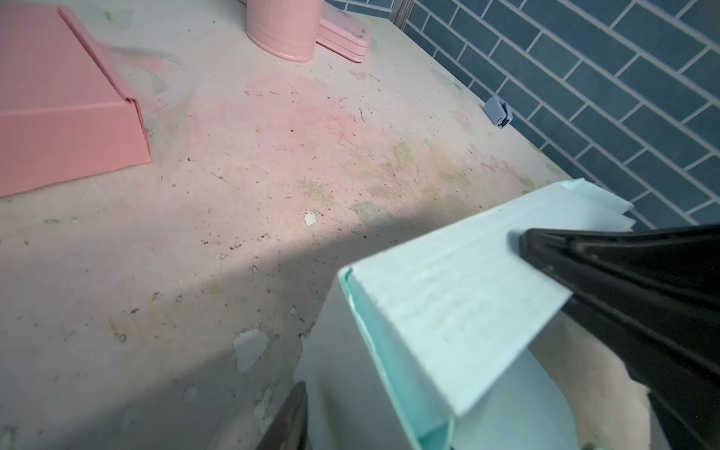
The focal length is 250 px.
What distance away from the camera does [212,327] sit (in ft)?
0.465

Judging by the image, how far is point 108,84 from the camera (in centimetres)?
15.2

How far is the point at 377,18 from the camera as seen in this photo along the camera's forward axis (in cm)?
60.1

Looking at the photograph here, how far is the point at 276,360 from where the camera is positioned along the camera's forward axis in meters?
0.144

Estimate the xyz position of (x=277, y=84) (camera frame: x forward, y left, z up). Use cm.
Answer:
(29.5, 8.6, 17.6)

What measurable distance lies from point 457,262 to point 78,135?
0.209 meters

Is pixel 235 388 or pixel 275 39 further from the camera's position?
pixel 275 39

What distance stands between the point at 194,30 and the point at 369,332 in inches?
15.27

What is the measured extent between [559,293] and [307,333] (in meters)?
0.127

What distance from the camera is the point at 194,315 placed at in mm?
142

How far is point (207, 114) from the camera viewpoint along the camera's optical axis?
0.748 ft

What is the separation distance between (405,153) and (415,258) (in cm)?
26.6

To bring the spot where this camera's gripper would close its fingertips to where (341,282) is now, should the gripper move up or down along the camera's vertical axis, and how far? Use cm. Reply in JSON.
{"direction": "up", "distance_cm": 4.1}

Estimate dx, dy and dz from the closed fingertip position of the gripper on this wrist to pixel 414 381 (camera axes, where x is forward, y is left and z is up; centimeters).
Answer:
(-3.7, -1.5, 2.2)

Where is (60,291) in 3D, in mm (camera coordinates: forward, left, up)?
(127, 146, -21)

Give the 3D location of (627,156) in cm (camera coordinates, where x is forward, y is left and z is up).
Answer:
(48.9, -53.7, 16.1)

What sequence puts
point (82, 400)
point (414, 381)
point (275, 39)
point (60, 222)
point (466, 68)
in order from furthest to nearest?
point (466, 68) > point (275, 39) > point (60, 222) > point (82, 400) > point (414, 381)

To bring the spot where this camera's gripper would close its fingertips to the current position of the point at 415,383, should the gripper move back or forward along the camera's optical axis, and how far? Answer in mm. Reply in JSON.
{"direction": "back", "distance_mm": 37}

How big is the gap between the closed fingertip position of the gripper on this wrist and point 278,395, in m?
0.061

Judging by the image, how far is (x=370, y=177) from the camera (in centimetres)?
26.4

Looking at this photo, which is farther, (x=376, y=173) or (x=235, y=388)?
(x=376, y=173)

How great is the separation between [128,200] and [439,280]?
0.194 meters

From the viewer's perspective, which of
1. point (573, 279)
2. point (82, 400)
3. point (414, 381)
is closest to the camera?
point (414, 381)

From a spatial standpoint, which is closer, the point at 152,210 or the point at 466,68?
the point at 152,210

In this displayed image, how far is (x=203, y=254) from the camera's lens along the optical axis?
161mm

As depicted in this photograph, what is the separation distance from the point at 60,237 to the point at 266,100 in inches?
8.07

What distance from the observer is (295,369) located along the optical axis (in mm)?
134
